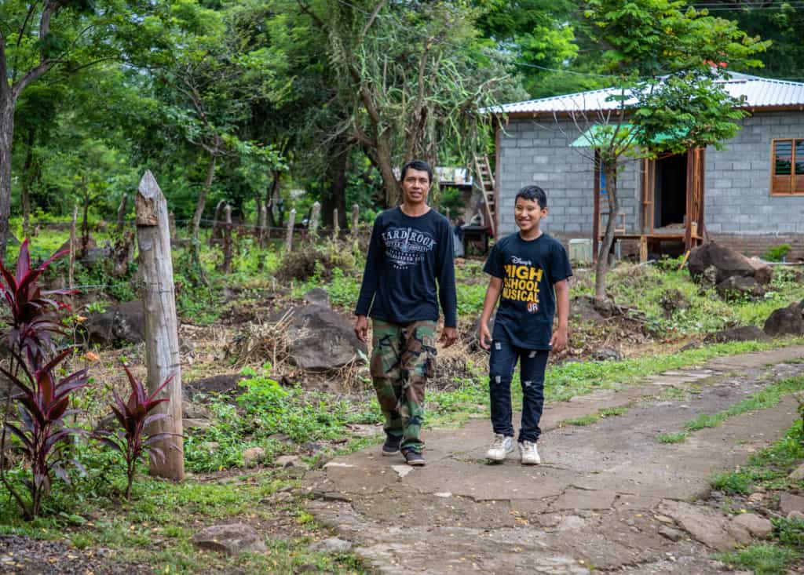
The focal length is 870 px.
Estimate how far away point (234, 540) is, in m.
4.074
